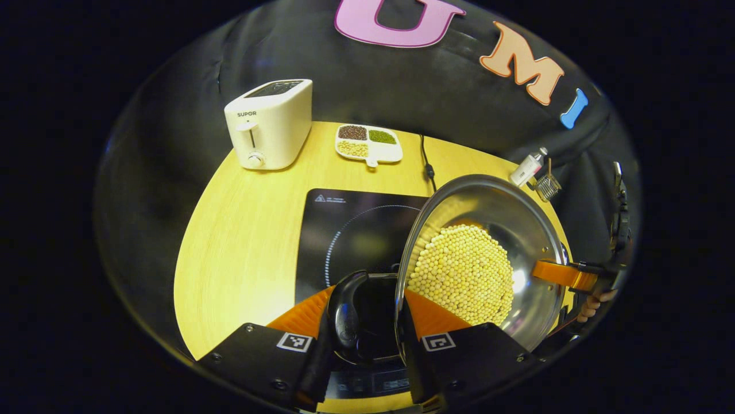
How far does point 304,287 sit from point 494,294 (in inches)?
9.31

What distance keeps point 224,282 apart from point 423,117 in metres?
0.63

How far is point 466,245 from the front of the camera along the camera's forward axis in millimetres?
198

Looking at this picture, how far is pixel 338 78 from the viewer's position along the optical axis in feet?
1.17

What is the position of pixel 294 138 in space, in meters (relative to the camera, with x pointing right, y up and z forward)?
(-0.139, 0.153, 0.302)

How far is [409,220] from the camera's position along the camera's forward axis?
269 mm

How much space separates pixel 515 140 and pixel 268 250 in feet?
2.73

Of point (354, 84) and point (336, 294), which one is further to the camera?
point (354, 84)

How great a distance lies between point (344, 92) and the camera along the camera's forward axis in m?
0.40

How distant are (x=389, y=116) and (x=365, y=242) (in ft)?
1.41

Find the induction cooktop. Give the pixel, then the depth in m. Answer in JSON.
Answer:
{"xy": [344, 229], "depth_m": 0.245}

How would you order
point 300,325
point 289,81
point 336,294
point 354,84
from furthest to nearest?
point 354,84 → point 289,81 → point 336,294 → point 300,325

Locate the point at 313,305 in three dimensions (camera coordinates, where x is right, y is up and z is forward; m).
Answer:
(-0.037, -0.072, 0.104)

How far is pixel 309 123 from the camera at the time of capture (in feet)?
1.28

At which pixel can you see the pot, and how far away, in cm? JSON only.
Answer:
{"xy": [505, 229], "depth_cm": 20.4}

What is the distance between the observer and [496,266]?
18.9 centimetres

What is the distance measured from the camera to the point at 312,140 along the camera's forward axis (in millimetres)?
399

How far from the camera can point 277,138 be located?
25.3 cm

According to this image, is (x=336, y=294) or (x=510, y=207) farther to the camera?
(x=510, y=207)
